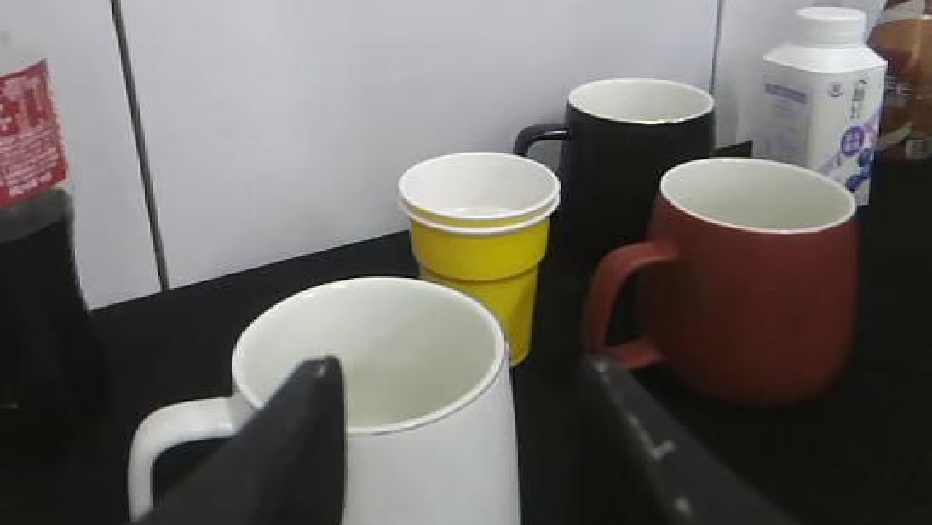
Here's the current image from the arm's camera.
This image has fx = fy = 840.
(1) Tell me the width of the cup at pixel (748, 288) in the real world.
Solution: 10.1 cm
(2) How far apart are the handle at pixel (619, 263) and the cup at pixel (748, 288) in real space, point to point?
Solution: 5.2 cm
